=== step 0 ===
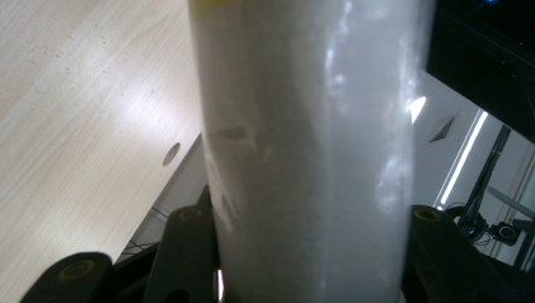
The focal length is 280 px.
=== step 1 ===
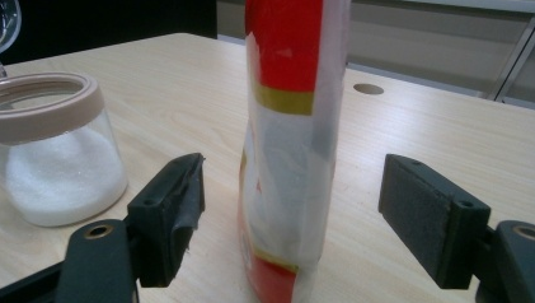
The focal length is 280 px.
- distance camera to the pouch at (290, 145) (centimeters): 8.1
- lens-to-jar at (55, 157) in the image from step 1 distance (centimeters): 17.6
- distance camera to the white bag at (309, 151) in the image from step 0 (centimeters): 5.7
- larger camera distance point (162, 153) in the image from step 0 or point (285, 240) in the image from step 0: point (162, 153) in the image from step 0
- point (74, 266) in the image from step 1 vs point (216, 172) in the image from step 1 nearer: point (74, 266) in the image from step 1
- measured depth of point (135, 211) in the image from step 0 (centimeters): 49.9
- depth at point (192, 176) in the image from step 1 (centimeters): 8.9
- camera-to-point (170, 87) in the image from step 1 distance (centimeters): 42.5
